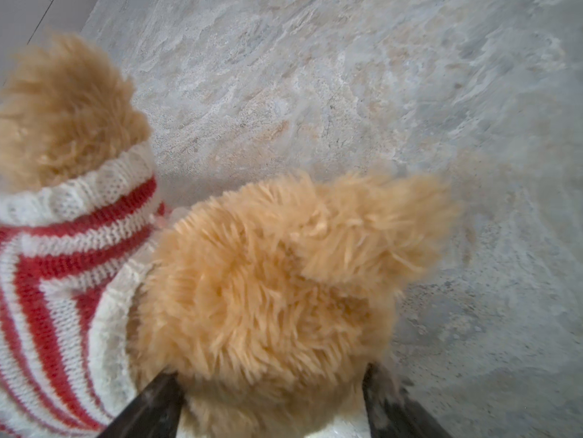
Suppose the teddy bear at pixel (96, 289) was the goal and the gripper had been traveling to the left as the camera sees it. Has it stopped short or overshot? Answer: stopped short
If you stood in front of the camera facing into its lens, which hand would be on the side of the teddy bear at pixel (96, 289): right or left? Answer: right
